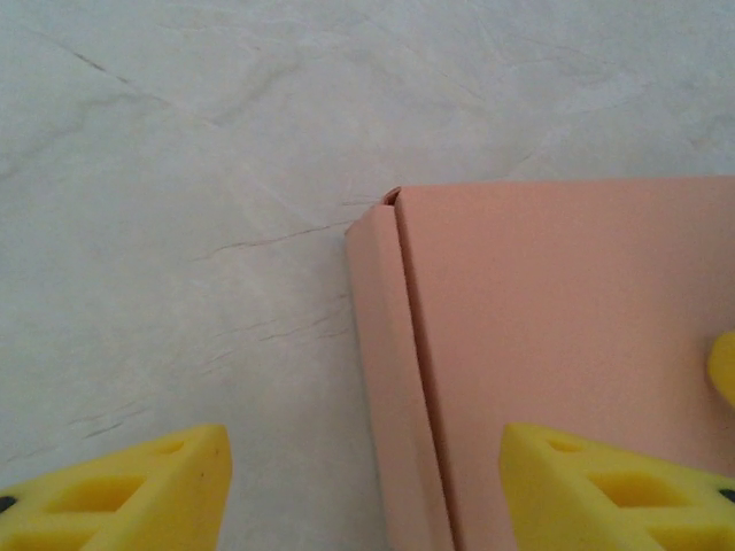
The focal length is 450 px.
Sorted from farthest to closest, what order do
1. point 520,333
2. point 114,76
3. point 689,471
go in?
point 114,76 → point 520,333 → point 689,471

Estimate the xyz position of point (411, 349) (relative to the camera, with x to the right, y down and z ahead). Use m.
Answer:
(0.013, 0.019, 0.118)

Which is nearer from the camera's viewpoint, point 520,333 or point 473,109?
point 520,333

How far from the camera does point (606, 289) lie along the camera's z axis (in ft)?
0.452

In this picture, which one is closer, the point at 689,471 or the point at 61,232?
the point at 689,471

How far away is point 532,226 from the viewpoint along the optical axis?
5.32 inches

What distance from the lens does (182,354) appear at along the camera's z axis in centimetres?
13.6

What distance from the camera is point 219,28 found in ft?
0.529

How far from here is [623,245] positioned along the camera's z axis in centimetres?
14.4

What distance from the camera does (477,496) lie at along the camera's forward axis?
112mm

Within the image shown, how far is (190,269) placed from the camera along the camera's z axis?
14.2 cm

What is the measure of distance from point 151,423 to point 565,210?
0.140 meters

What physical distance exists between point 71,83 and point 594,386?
0.185 meters

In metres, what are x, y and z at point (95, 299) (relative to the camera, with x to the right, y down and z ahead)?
(-0.078, 0.007, 0.132)

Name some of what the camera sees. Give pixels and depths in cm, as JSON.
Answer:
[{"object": "box", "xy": [551, 333], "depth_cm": 12.8}]

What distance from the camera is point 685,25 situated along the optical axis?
0.799 ft

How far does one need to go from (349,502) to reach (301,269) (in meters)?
0.077
